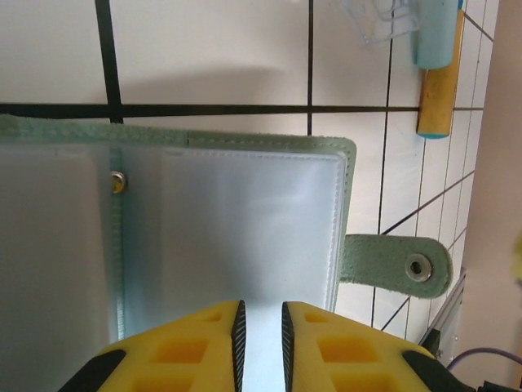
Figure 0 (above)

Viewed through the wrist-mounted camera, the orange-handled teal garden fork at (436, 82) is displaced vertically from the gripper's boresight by 1.6 inches up.
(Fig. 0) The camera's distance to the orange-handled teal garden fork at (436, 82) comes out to 10.5 inches.
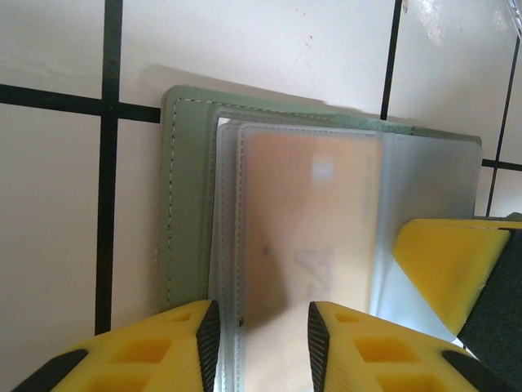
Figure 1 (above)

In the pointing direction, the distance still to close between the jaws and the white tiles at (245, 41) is 1.4 inches.
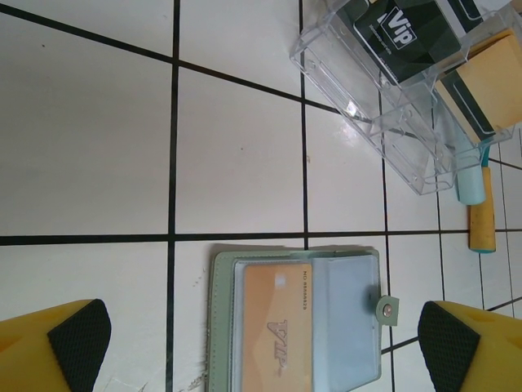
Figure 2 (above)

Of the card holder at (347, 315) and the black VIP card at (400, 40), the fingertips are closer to the card holder.
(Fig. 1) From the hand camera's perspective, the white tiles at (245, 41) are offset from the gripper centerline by 2.8 inches up.
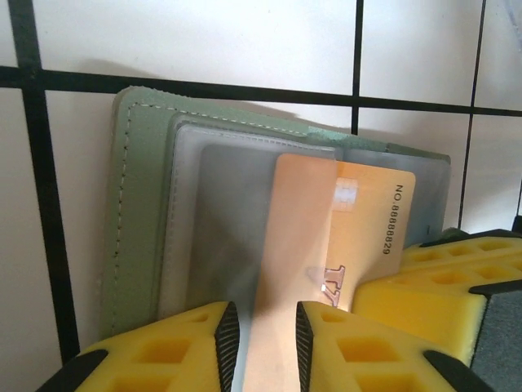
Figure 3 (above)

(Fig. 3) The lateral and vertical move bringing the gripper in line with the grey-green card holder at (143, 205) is 1.1 inches left and 1.4 inches up.
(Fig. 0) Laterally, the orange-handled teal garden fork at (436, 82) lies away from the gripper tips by 5.7 inches right.
